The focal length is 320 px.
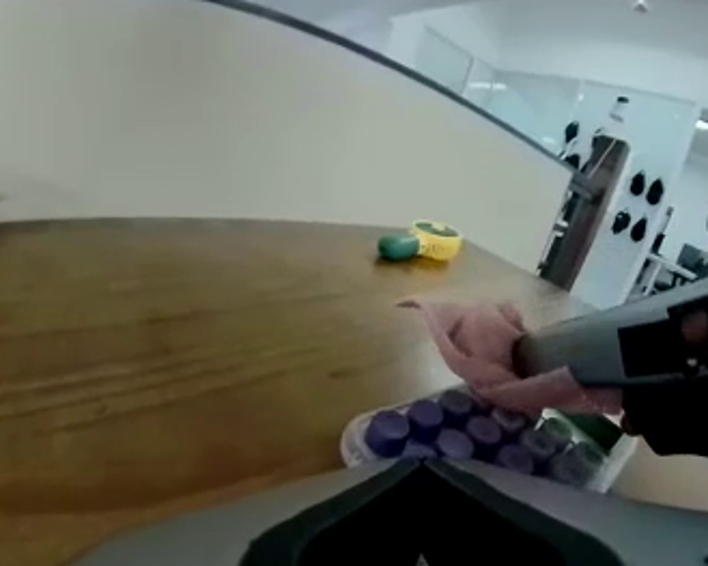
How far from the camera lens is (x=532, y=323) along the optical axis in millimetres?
328

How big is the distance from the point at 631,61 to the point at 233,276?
4.071 meters

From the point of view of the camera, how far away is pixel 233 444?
14.0 cm

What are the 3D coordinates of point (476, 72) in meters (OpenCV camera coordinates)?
(1.424, -2.672, 3.475)

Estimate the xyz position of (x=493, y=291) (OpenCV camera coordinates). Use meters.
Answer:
(0.182, 0.010, 0.397)

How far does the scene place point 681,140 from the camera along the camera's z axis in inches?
79.69

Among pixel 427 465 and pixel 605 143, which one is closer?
pixel 427 465

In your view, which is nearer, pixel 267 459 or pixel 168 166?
pixel 267 459

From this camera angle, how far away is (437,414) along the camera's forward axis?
13.4 cm

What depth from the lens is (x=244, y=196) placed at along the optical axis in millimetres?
441

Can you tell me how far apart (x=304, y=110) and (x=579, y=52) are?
3980 mm

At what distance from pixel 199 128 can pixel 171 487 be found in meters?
0.391

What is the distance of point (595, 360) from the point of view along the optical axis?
0.107 m

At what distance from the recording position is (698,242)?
8.897 ft

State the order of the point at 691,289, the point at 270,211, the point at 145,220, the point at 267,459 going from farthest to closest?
the point at 270,211, the point at 145,220, the point at 267,459, the point at 691,289

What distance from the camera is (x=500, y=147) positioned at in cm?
66.2

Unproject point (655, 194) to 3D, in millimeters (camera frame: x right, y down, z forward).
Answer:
(2875, -928, 2289)

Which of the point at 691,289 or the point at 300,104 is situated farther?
the point at 300,104

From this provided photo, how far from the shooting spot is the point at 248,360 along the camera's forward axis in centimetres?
19.6

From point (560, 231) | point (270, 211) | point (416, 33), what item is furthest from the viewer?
point (416, 33)

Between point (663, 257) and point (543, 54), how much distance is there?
304.6 centimetres

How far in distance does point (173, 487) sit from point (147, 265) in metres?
0.218

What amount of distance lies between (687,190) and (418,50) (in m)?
3.759
